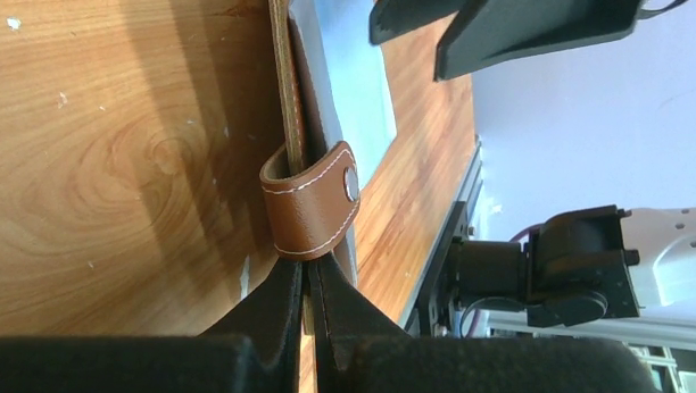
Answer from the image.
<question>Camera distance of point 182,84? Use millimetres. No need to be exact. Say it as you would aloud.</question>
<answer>one hundred thirty millimetres</answer>
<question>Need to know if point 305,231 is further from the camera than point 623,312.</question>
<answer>nope</answer>
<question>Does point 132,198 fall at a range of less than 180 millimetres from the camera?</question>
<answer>yep</answer>
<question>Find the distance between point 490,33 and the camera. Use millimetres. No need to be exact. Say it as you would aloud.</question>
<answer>one hundred sixty-five millimetres</answer>
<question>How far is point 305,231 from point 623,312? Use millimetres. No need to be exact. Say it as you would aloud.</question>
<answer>three hundred fifty-nine millimetres</answer>
